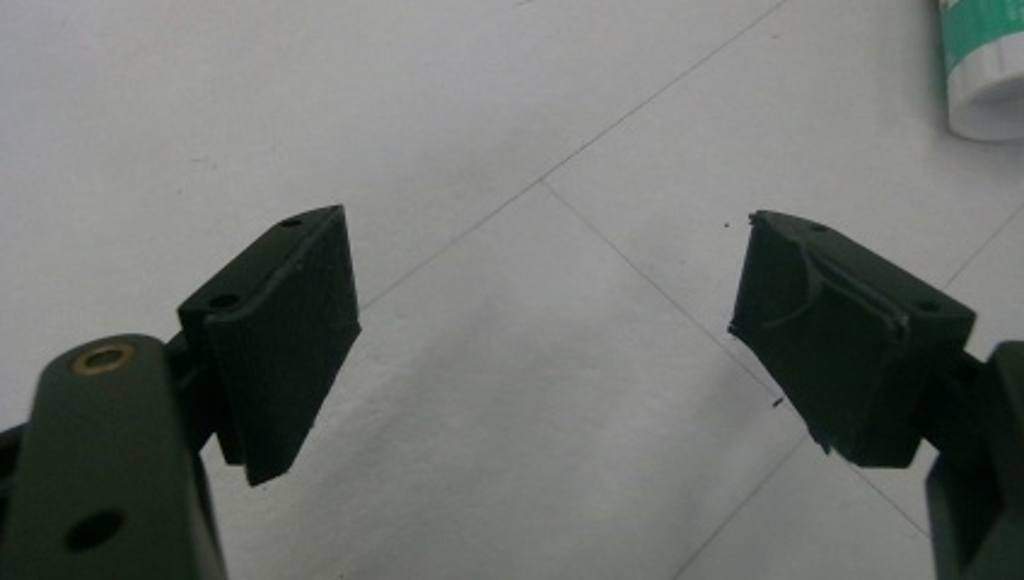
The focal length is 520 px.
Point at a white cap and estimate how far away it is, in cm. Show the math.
Location: (986, 78)
Endpoints: (985, 44), (985, 138)
Span in pixels = 138 - 44 = 94 px
True span: about 2.4 cm
Distance from the camera = focal length * true span / span in pixels = 520 * 2.4 / 94 = 13.3 cm
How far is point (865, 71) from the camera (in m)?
0.159
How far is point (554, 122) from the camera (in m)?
0.156
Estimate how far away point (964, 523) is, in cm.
6.2
